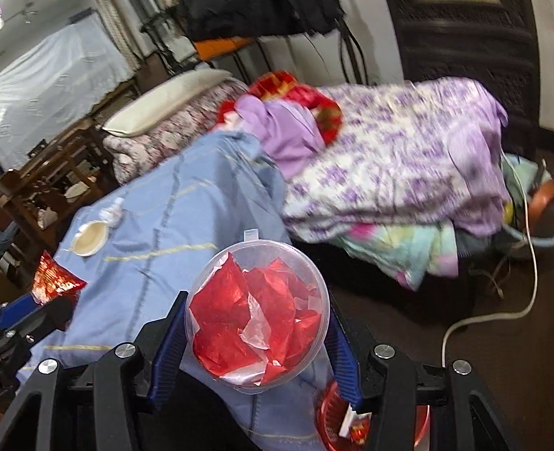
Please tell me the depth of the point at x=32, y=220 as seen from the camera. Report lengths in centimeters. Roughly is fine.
About 102 cm.
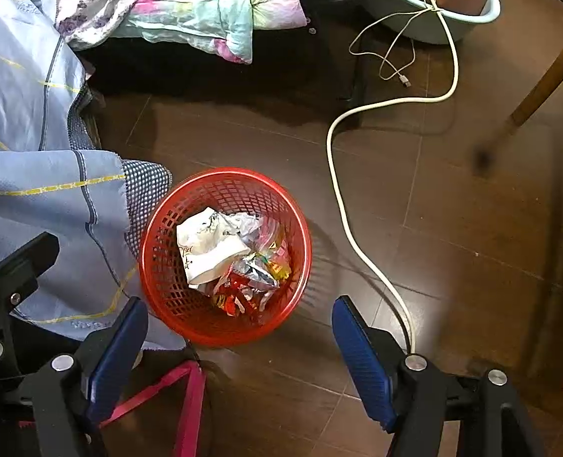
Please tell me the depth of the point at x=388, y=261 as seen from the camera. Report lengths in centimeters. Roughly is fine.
About 49 cm.
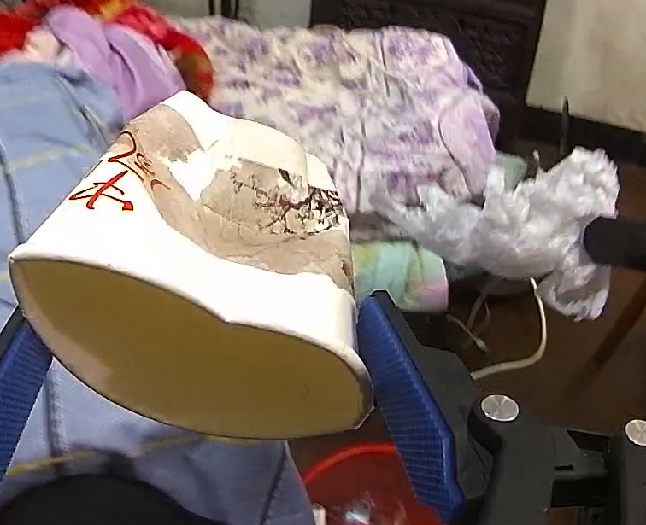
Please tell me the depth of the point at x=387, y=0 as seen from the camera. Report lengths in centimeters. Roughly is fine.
About 118 cm.
